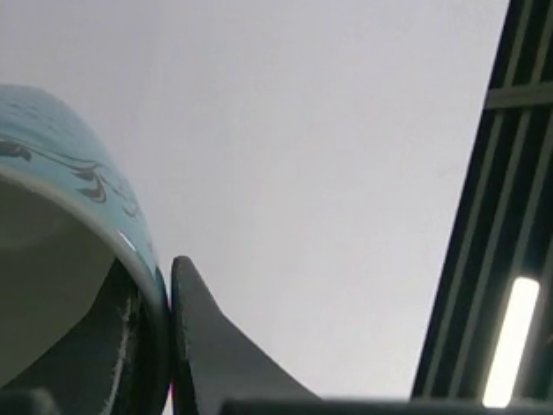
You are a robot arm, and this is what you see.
I need to know which of the spot at pixel <357, 387> and the spot at pixel <30, 228> is farther from the camera. Answer in JSON.
Answer: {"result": "spot at pixel <357, 387>"}
How far does the spot at pixel <375, 16> lie from the point of view of this shot in centimetres? Answer in JSON.
Answer: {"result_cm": 83.0}
Straight-line distance, the spot at pixel <292, 348> to the spot at pixel <310, 152> in centimetres? Answer in JSON.
Answer: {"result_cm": 23.1}
So which is further, the spot at pixel <310, 152> or the spot at pixel <495, 258>? Answer in JSON.
Answer: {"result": "spot at pixel <495, 258>"}
